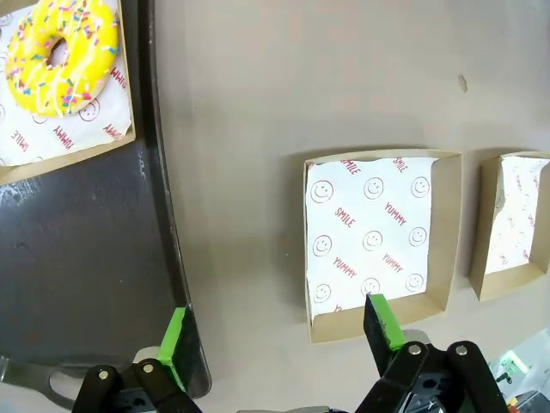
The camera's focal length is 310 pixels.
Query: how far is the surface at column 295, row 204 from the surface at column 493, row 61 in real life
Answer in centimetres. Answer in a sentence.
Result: I get 24.8 centimetres.
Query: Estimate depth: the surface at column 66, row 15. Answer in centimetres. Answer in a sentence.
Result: Its depth is about 14.1 centimetres.
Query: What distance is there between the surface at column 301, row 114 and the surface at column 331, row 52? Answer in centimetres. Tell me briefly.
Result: Around 5.5 centimetres, point to point.
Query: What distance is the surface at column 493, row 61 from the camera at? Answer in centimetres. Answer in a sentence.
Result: The surface at column 493, row 61 sits about 22.8 centimetres away.
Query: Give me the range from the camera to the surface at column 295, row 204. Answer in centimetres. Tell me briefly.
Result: 23.4 centimetres.
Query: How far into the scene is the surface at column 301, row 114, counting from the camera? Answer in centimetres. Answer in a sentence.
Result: I'd estimate 21.9 centimetres.
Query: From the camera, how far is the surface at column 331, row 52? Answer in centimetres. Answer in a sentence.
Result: I'd estimate 21.1 centimetres.
